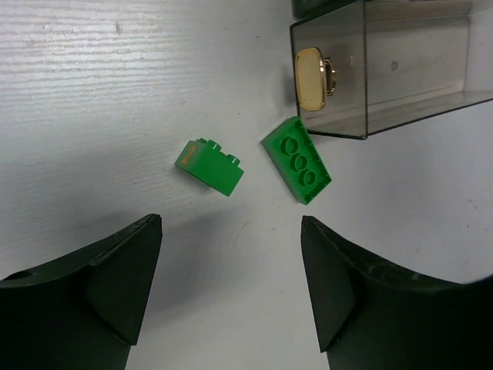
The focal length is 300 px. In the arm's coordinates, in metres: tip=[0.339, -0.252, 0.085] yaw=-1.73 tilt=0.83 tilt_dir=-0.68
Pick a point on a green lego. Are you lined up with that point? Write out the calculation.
Green lego: at (290, 146)
Spot straight below the gripper: (185, 195)
Gap right in the picture ~ 0.080 m
Gap up in the picture ~ 0.032 m
Picture right, in the arm's axes = (cos(yaw), sin(yaw)) = (cos(-1.73), sin(-1.73)) = (-0.159, -0.987)
Picture up, in the arm's axes = (-sin(yaw), cos(yaw)) = (0.987, -0.159)
Move = gap right * picture right + gap up * picture up = 0.080 * (-0.159, -0.987) + 0.032 * (0.987, -0.159) = (0.019, -0.084) m
New position = tip + move = (0.339, -0.252) + (0.019, -0.084) = (0.358, -0.336) m
Distance to move = sqrt(0.019**2 + (-0.084)**2) = 0.086 m
Lined up (within 0.02 m)? 0.086 >= 0.02, so no
